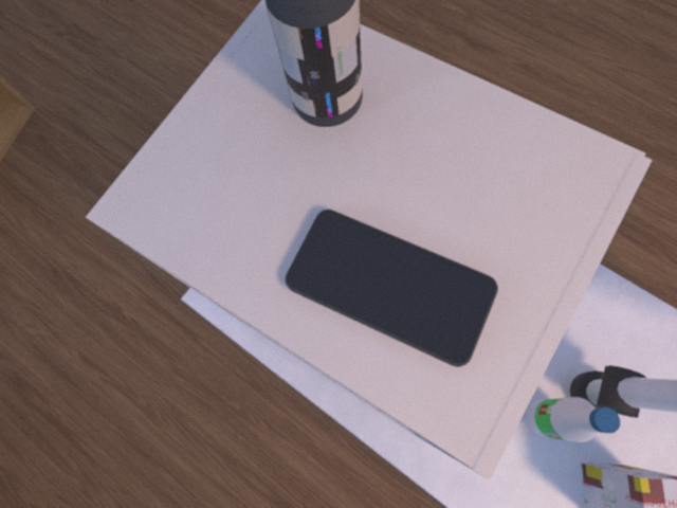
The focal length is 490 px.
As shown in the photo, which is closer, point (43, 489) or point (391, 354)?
point (391, 354)

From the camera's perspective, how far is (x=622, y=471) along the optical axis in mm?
680

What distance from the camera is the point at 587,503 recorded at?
2.507 feet

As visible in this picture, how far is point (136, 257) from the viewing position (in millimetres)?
1629

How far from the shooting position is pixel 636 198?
156.5 centimetres

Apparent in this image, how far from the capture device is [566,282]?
37.1cm

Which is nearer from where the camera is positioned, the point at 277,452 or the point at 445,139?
the point at 445,139

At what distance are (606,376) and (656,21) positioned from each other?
163.2 centimetres

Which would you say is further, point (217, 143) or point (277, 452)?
point (277, 452)

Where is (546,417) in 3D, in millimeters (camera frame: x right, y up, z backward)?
(309, -243, -728)

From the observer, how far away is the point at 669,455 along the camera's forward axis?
0.788 metres

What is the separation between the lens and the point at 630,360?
837mm

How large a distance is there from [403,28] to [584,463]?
1.584 meters

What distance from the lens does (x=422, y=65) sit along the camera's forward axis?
44.0cm

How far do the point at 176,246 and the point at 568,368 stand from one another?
0.714 meters

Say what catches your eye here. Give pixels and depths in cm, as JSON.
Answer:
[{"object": "bottle", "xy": [571, 419], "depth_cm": 66.1}, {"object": "phone", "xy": [394, 287], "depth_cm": 37.1}]

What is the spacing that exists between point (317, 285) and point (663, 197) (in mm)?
1595

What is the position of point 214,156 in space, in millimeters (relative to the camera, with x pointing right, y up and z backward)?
(-108, 85, -427)
